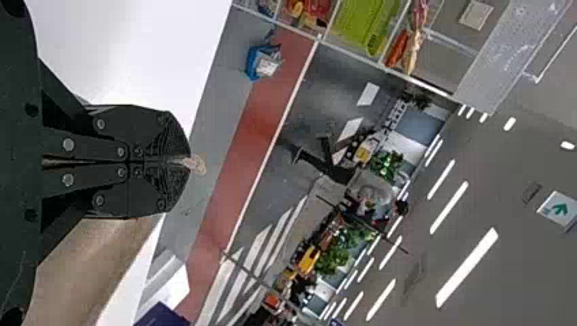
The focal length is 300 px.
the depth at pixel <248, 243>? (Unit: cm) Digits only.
463
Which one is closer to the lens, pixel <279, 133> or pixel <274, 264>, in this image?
pixel <279, 133>
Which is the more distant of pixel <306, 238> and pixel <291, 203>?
pixel <306, 238>
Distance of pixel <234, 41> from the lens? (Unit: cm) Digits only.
184
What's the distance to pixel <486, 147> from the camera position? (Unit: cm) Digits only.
579
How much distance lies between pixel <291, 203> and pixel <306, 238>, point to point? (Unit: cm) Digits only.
508
